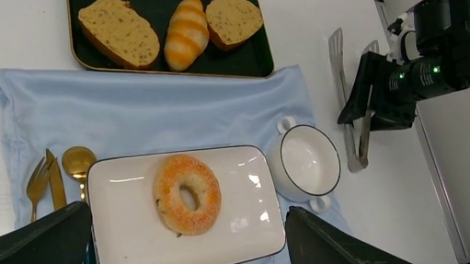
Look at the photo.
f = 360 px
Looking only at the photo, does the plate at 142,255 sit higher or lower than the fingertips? Lower.
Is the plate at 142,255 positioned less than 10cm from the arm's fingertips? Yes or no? No.
